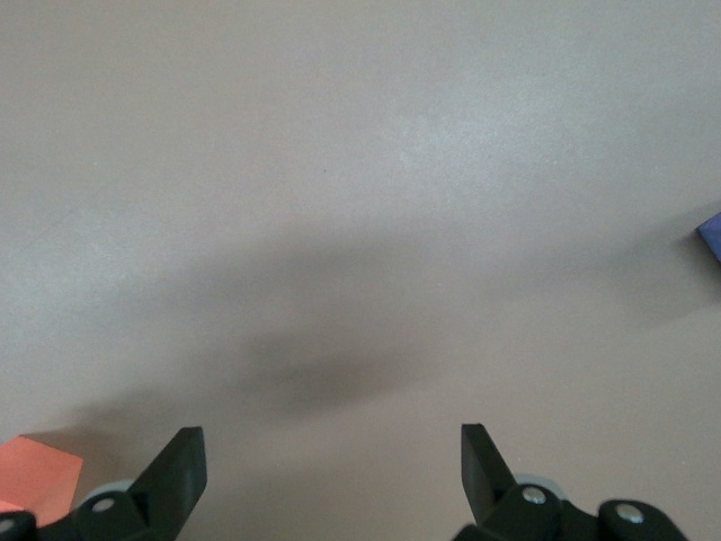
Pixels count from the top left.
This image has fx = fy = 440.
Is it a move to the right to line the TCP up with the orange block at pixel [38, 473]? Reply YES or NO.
NO
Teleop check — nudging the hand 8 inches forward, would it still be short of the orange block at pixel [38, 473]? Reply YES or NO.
NO
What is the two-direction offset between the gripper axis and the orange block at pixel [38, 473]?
9.5 inches left, 4.6 inches down
